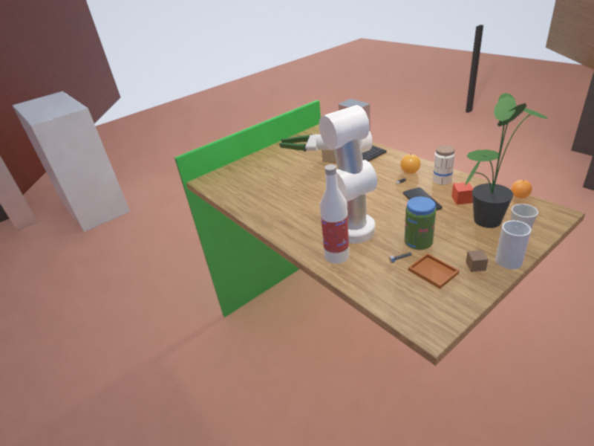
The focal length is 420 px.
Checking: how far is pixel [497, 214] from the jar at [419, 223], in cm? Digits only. 26
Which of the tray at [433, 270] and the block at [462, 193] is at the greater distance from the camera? block
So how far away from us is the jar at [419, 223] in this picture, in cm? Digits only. 119
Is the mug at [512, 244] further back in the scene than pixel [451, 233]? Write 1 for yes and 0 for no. 0
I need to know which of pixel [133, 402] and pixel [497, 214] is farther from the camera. pixel [133, 402]
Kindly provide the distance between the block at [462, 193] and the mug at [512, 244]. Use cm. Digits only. 33
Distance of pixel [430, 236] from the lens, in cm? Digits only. 122
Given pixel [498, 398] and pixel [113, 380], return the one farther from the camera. pixel [113, 380]
